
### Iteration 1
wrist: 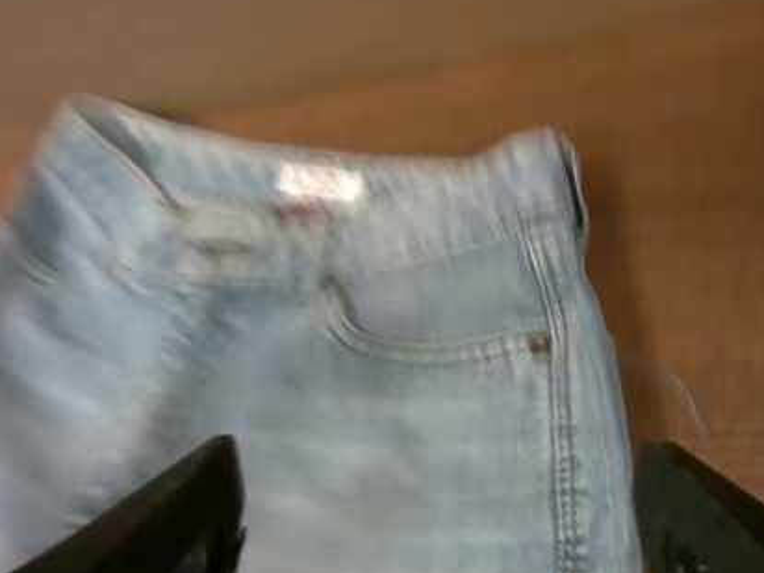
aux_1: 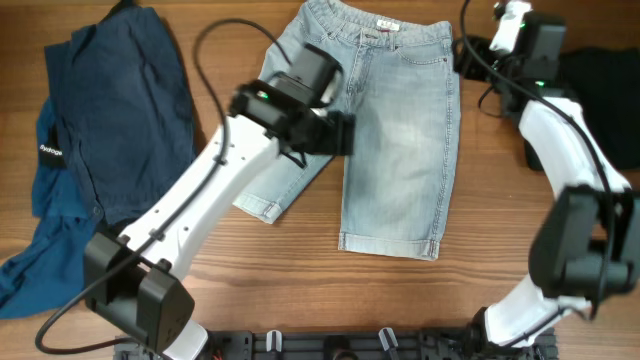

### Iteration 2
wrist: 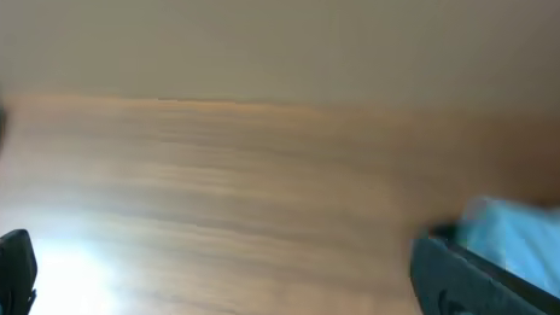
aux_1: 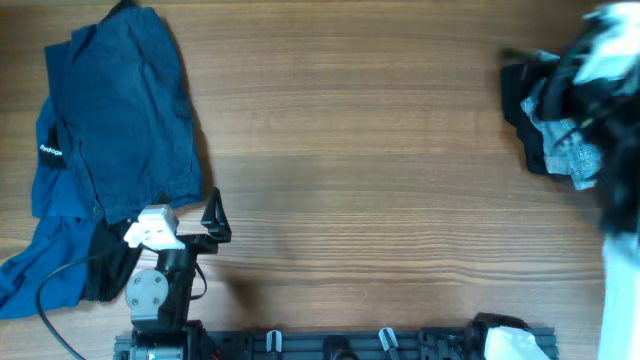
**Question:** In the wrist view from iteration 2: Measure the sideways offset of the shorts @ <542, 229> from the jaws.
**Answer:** It's 11.7 in right.

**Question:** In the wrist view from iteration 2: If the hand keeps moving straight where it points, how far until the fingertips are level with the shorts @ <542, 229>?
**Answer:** 8.7 in in the pointing direction.

